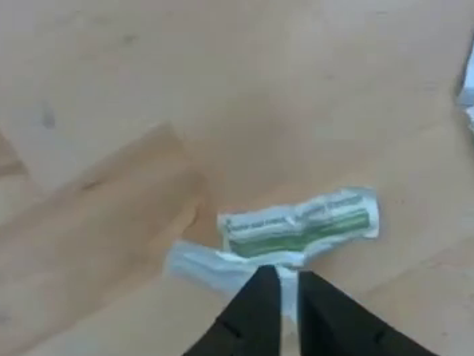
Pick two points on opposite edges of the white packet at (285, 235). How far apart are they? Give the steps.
True size ~ 5.4 cm
Opposite edges: (224, 248), (378, 216)
Size in the image = sqrt((378 - 224)**2 + (248 - 216)**2) = 157 px
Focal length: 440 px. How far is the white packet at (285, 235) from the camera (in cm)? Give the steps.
Distance = focal length * true size / size in the image = 440 * 5.4 / 157 = 15.1 cm
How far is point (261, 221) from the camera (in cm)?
14.8
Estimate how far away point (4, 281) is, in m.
0.152
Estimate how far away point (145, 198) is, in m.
0.146
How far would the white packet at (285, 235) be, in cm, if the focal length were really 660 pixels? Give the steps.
Distance = focal length * true size / size in the image = 660 * 5.4 / 157 = 22.7 cm
